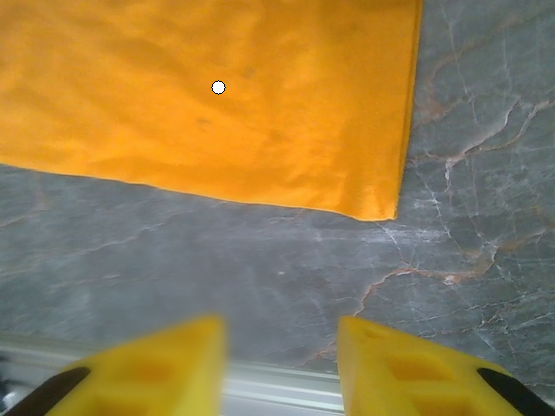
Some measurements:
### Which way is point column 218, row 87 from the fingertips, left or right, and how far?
left: 3.4 centimetres

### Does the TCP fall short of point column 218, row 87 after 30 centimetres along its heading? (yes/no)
no

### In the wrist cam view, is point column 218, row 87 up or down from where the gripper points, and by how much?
up: 5.0 centimetres

